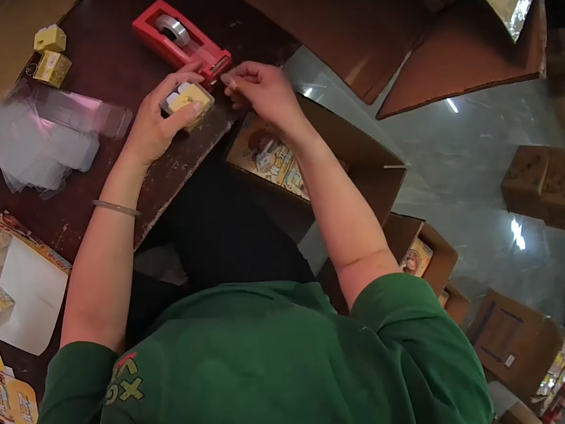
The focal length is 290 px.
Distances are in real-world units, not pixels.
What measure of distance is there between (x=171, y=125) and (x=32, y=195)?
28.2 centimetres

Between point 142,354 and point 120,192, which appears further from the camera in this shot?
point 120,192

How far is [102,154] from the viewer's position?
36.9 cm

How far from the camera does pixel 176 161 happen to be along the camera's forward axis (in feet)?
1.326

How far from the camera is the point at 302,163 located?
1.272 ft

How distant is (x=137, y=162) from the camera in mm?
311

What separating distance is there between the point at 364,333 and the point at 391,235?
0.659 meters

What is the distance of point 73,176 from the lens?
362 mm

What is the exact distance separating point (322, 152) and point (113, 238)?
278 mm

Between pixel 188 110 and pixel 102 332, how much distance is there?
0.278 metres

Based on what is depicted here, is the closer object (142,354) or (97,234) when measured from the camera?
(142,354)

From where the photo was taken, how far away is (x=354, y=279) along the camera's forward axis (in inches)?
15.28

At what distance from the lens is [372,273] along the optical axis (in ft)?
1.215

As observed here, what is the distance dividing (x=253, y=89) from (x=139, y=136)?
0.157 m

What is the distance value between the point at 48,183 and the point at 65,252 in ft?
0.410

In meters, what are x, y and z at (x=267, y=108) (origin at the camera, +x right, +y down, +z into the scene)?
(-0.015, -0.132, 0.355)

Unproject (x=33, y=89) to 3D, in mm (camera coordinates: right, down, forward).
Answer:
(-390, -215, 314)

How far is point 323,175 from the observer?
1.202 ft

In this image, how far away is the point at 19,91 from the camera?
0.986 ft

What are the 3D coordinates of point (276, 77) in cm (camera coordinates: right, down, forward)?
(-0.2, -17.7, 35.6)
